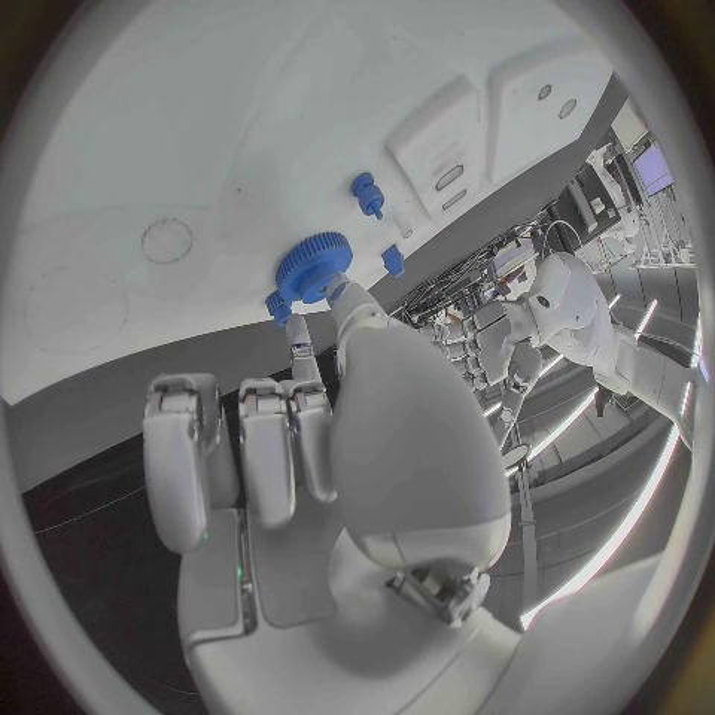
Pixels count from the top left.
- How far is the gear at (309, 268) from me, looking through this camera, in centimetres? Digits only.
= 12.8
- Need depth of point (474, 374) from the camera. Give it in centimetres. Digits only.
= 24.5
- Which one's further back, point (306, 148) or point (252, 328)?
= point (252, 328)
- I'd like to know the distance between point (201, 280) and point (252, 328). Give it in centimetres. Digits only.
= 10.7
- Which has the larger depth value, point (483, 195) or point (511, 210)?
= point (511, 210)
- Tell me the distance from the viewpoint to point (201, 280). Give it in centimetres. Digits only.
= 9.2
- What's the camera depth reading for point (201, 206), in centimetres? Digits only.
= 5.7
